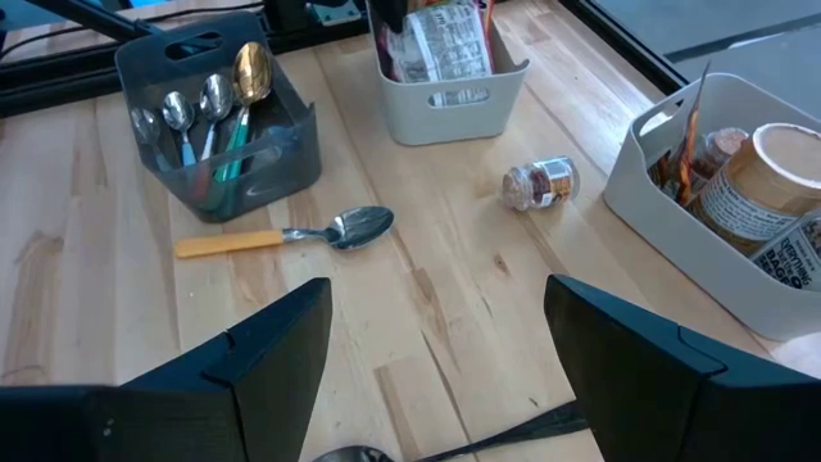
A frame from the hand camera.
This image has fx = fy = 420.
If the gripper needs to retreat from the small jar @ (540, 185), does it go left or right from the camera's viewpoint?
left
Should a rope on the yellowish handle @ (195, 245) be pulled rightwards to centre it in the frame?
yes
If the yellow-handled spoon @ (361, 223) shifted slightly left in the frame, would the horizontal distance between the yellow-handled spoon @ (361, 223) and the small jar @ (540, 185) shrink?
no
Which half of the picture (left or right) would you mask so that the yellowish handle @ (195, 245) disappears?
left
